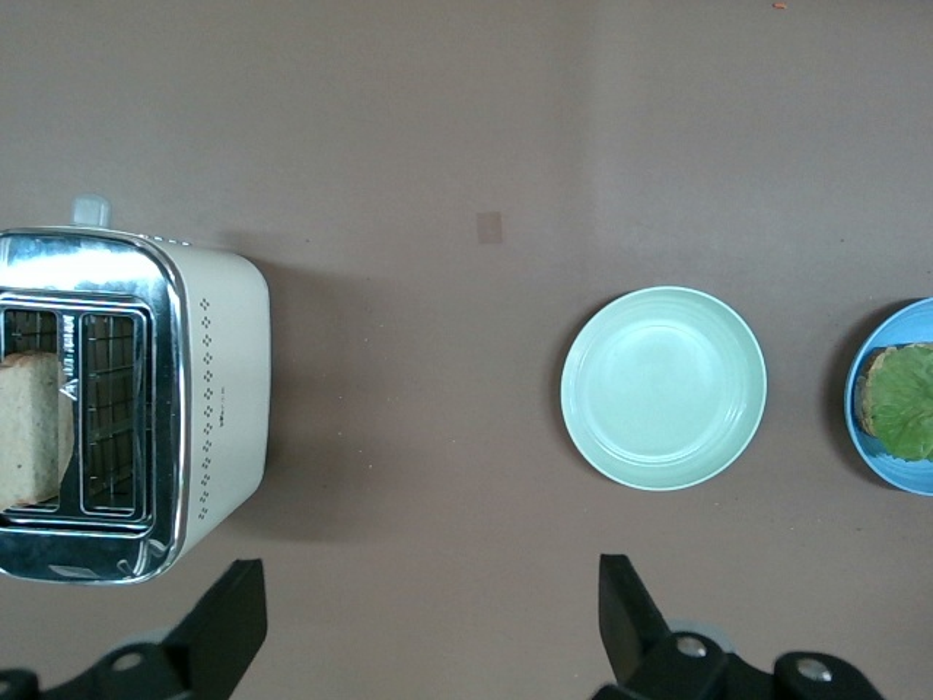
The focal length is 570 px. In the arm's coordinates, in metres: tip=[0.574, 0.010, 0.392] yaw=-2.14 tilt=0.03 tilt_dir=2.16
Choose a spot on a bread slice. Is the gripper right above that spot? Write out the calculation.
Bread slice: pixel (37, 433)
Spot straight below the gripper: (465, 373)
Gap right in the image ≈ -0.286 m
Gap up in the image ≈ -0.009 m
Image right, in the arm's axes = (cos(yaw), sin(yaw)) = (cos(-2.14), sin(-2.14)) = (-0.539, -0.842)
Image up, in the arm's axes = (-sin(yaw), cos(yaw)) = (0.842, -0.539)
Move = gap right × image right + gap up × image up = -0.286 × (-0.539, -0.842) + (-0.009) × (0.842, -0.539) = (0.147, 0.246) m
Goal = tip + move = (0.574, 0.010) + (0.147, 0.246) = (0.721, 0.256) m
Distance to move = √(0.147² + 0.246²) = 0.287 m
Lined up (within 0.02 m)? 0.287 ≥ 0.02, so no
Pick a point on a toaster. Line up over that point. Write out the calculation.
Toaster: pixel (153, 321)
Spot straight below the gripper: (465, 373)
Gap right in the image ≈ -0.202 m
Gap up in the image ≈ 0.065 m
Image right, in the arm's axes = (cos(yaw), sin(yaw)) = (cos(-2.14), sin(-2.14)) = (-0.539, -0.842)
Image up, in the arm's axes = (-sin(yaw), cos(yaw)) = (0.842, -0.539)
Move = gap right × image right + gap up × image up = -0.202 × (-0.539, -0.842) + 0.065 × (0.842, -0.539) = (0.164, 0.135) m
Goal = tip + move = (0.574, 0.010) + (0.164, 0.135) = (0.738, 0.145) m
Distance to move = √(0.164² + 0.135²) = 0.212 m
Lined up before the move (within 0.02 m)? 0.212 ≥ 0.02, so no
